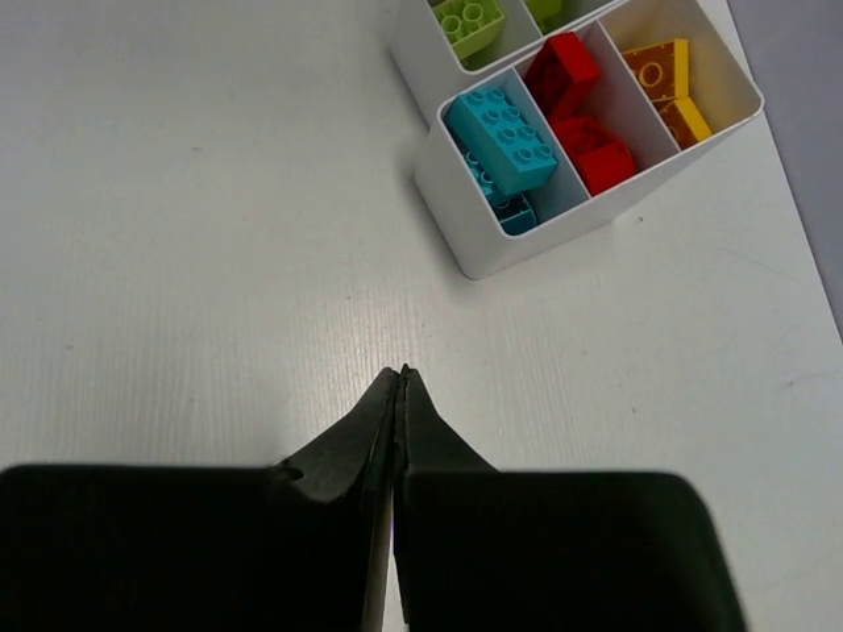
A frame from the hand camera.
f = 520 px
- How far are the fingers' ends from the green lego at 472,23? Answer in inches. Round it.
- 11 inches
